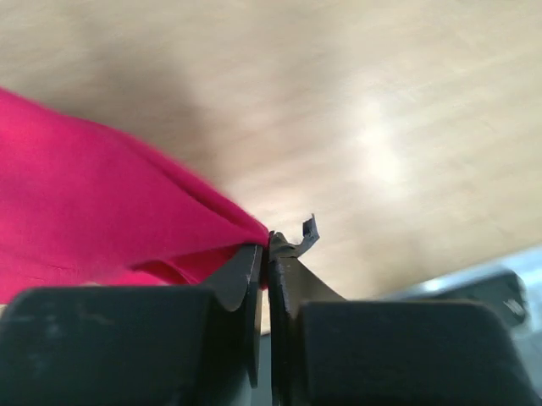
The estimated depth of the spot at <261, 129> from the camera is 0.31 m.
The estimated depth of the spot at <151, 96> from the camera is 0.30 m.
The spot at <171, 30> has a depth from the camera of 0.29 m.
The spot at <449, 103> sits 0.30 m from the camera.
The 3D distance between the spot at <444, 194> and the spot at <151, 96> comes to 0.30 m.
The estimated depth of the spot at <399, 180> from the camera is 0.32 m.
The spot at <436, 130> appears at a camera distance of 0.31 m.
